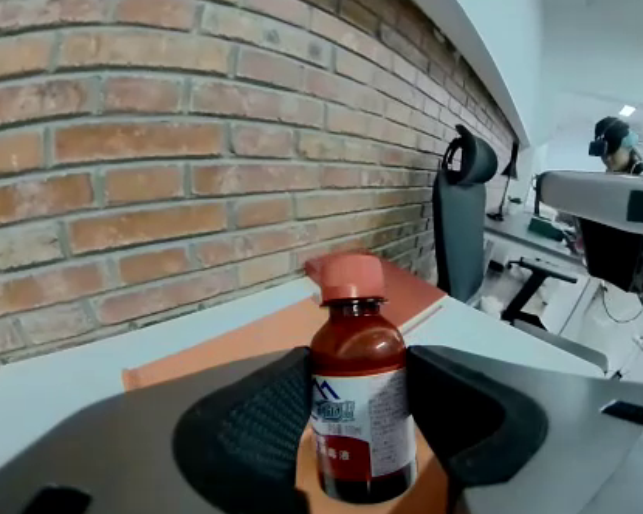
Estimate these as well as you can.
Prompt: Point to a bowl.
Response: This photo doesn't show any bowl.

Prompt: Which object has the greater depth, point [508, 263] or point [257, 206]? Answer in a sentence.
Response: I think point [508, 263].

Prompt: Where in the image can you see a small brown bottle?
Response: [363, 404]

